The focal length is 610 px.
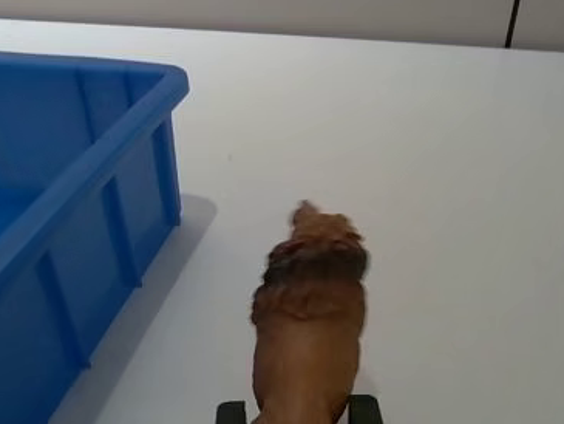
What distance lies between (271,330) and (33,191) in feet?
0.661

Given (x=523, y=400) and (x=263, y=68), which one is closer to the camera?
(x=523, y=400)

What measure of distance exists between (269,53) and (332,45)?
0.169 ft

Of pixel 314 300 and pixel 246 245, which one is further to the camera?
pixel 246 245

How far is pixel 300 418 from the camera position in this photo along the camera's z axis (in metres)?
0.150

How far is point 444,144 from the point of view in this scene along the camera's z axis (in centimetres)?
36.4

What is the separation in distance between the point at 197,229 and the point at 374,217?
0.087m

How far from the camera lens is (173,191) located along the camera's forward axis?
28.3 cm

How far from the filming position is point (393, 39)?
51.6 cm

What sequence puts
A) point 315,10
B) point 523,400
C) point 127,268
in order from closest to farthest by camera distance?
point 523,400
point 127,268
point 315,10

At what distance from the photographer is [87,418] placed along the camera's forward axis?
0.663ft

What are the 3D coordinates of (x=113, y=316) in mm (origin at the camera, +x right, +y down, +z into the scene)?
(-67, 42, 241)

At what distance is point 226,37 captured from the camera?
1.687ft

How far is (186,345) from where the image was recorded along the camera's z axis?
0.231 m

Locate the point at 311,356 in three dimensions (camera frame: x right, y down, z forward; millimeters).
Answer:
(8, 38, 158)

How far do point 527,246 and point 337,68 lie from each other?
0.737 feet

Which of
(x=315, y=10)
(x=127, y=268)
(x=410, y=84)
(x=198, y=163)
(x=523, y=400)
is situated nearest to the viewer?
(x=523, y=400)

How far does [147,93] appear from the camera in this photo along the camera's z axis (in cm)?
27.3

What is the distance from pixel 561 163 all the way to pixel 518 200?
0.052m

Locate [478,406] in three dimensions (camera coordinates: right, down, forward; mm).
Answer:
(68, 68, 207)

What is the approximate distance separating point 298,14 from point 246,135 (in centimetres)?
19.0

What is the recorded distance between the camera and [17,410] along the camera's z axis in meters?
0.180
